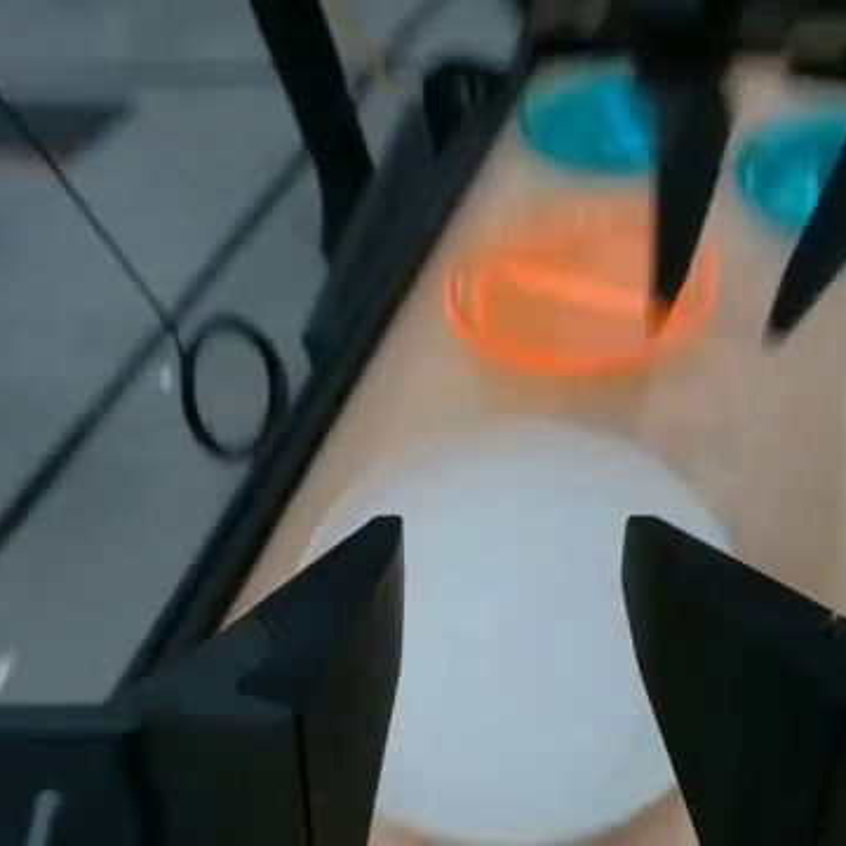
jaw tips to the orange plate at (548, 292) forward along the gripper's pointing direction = 14.6 in
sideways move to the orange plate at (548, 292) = right 2.0 in
